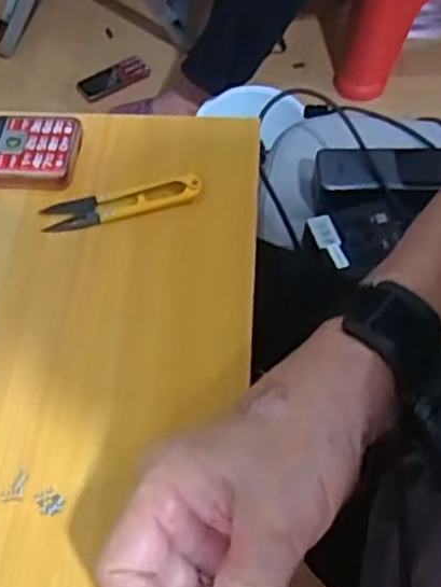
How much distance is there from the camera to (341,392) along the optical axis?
308 millimetres

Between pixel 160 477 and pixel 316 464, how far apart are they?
6.0 centimetres

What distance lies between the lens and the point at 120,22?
138.2 cm

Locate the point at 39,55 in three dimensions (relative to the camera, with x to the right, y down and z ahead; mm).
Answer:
(-356, -469, 1368)

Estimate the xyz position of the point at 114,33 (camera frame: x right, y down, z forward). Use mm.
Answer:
(-208, -511, 1374)

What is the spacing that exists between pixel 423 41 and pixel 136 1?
56.6 cm

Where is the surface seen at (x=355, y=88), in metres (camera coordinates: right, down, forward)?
(0.228, -0.354, 1.240)

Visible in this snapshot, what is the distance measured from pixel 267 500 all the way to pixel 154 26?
4.173 ft

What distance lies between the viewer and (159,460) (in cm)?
29.0

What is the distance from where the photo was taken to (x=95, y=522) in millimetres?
372

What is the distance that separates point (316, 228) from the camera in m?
0.661

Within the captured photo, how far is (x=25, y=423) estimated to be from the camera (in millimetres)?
398

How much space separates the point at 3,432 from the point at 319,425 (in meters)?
0.187

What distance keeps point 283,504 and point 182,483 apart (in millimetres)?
39

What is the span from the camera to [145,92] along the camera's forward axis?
4.313 ft

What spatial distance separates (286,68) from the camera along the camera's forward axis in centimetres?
130.6

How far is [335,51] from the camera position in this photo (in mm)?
1312
